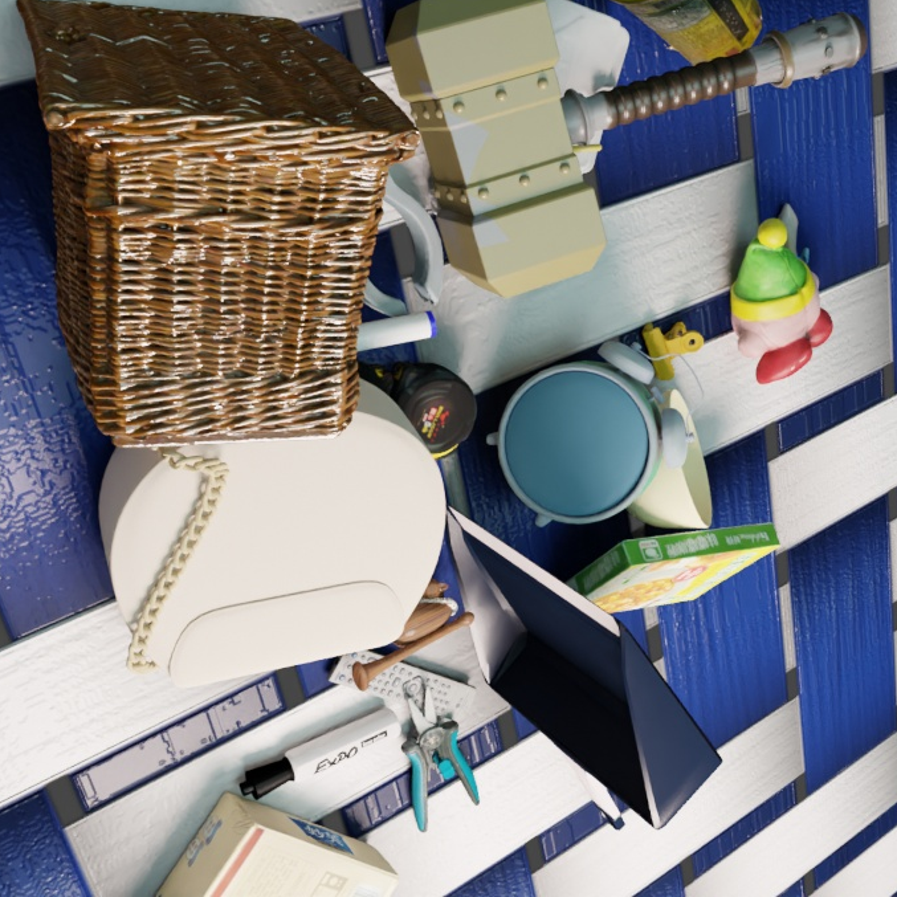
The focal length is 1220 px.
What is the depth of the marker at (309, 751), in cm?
92.6
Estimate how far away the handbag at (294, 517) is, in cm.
78.9
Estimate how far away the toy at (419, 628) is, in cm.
92.5
